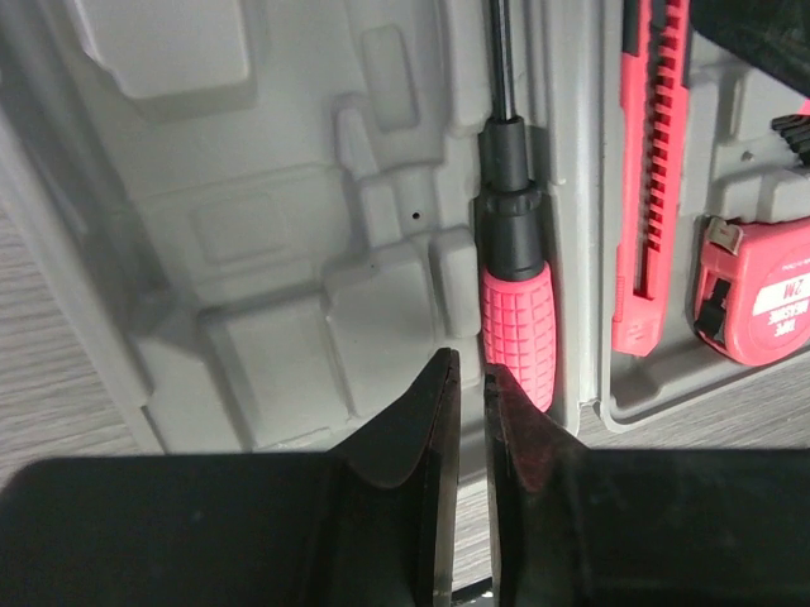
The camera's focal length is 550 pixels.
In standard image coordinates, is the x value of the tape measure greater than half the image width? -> Yes
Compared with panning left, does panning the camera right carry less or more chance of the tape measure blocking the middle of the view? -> More
